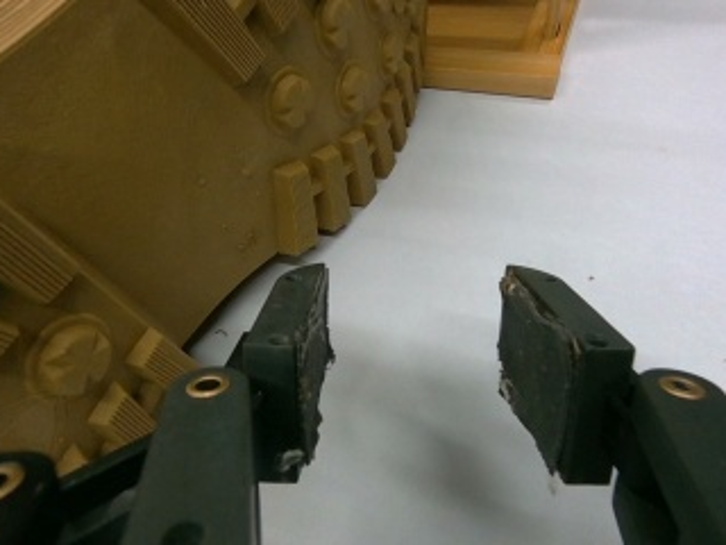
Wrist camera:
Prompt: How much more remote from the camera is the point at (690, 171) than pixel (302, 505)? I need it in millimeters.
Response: I'd say 54 millimeters.

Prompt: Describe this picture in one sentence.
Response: Two dark gripper fingers with worn pads reach over a white surface, beside the chunky tread of what looks like a shoe sole and near a wooden object at the top.

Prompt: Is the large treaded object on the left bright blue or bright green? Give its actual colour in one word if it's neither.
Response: Brown

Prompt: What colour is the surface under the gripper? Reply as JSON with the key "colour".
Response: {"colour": "white"}

